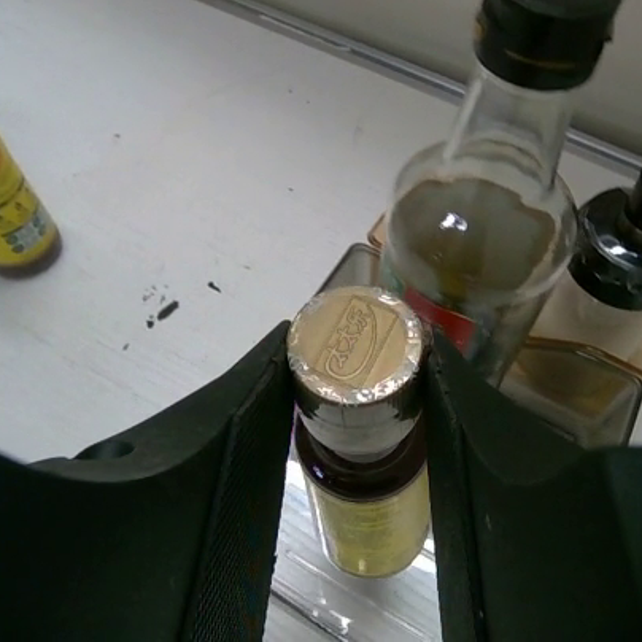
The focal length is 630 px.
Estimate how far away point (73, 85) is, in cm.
47.6
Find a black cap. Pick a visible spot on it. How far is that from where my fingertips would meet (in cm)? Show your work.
Where the fingertips would meet: pixel (360, 339), depth: about 14.9 cm
Black cap: pixel (550, 5), depth: about 13.6 cm
Forward = object depth - fingertip depth = 13.6 - 14.9 = -1.3 cm
Right of the fingertips: about 4.2 cm
Down from the fingertips: about -7.4 cm
Total distance = sqrt(forward^2 + right^2 + down^2) = sqrt((-1.3)^2 + 4.2^2 + (-7.4)^2) = 8.6 cm
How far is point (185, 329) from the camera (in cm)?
36.3
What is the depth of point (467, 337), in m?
0.214
